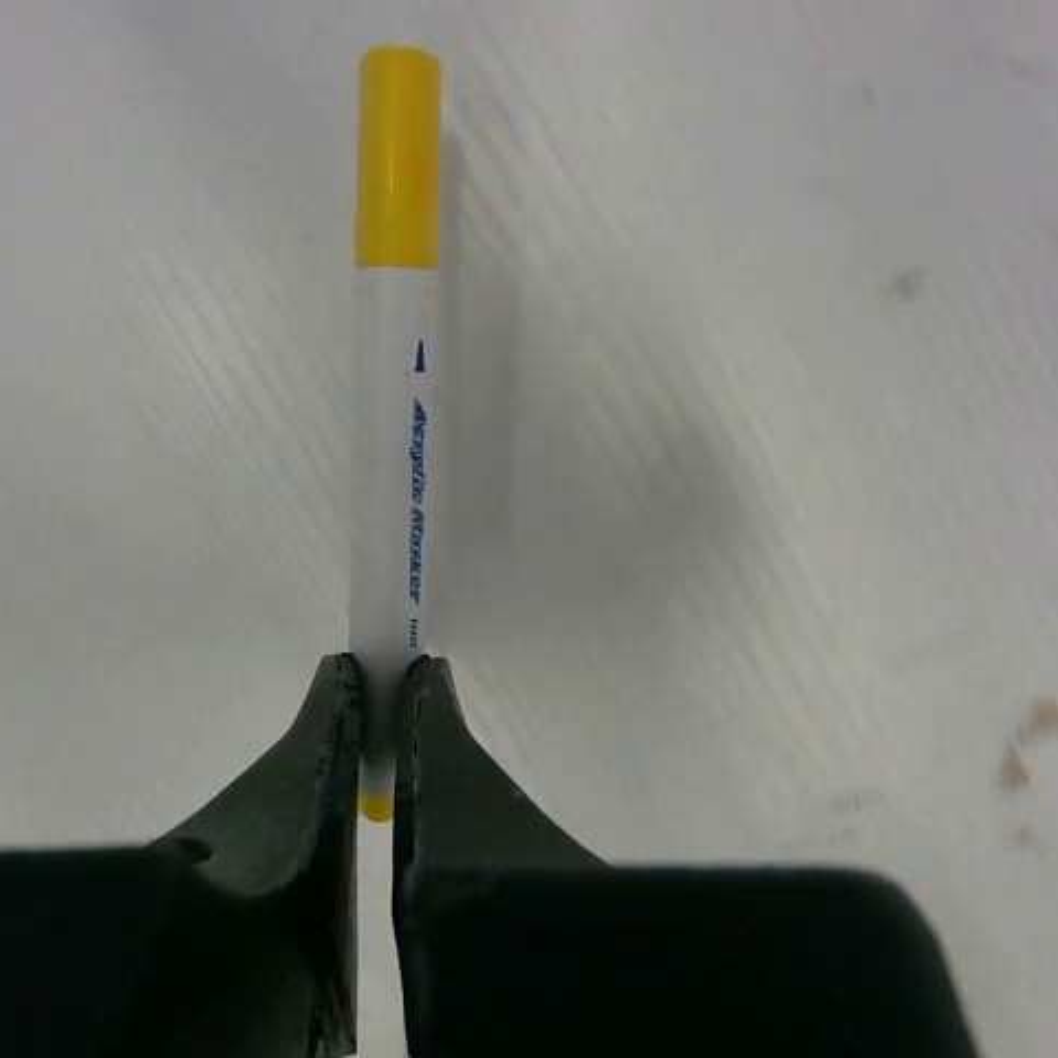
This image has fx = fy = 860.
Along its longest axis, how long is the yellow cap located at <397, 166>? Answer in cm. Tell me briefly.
About 3.0 centimeters.

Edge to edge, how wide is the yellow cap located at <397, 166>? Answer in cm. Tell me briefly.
Around 1.2 centimeters, I'd say.

